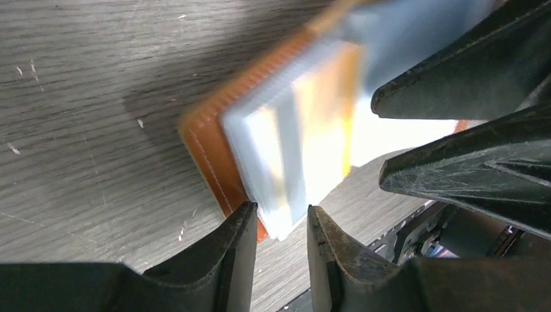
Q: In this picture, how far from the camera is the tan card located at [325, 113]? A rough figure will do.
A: about 14 cm
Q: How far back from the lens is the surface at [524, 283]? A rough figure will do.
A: about 3 cm
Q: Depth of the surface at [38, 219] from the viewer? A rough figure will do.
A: about 11 cm
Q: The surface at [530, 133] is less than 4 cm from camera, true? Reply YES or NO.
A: NO
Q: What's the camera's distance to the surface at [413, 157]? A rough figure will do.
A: about 11 cm
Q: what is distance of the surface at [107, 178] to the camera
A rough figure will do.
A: about 11 cm
